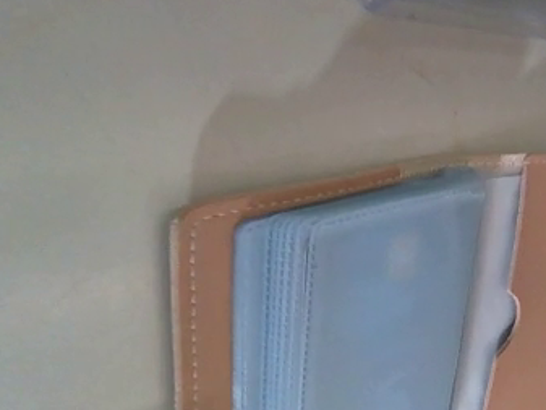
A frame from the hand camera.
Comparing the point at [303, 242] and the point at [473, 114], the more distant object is the point at [473, 114].
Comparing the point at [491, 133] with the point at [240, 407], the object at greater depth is the point at [491, 133].
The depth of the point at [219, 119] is 126 mm.
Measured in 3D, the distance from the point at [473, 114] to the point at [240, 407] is 94 mm.
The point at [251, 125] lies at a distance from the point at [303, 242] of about 26 mm.
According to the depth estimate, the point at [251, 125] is 130 mm from the camera.
